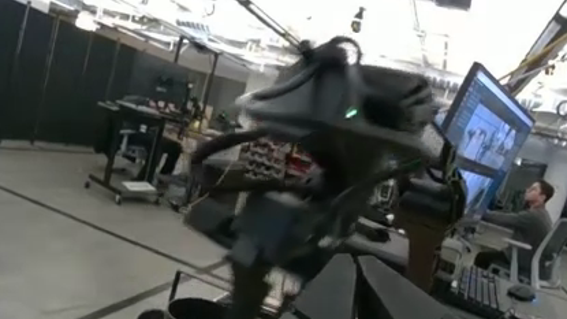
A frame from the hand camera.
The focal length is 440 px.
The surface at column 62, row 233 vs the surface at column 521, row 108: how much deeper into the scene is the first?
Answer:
about 1.79 m
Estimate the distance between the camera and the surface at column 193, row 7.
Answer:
about 5.36 m
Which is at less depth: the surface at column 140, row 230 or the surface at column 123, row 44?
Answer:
the surface at column 140, row 230
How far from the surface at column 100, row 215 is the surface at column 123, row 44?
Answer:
about 2.48 m
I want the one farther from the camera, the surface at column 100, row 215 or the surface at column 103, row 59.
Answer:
the surface at column 103, row 59
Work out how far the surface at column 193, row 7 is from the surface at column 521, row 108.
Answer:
about 4.73 m
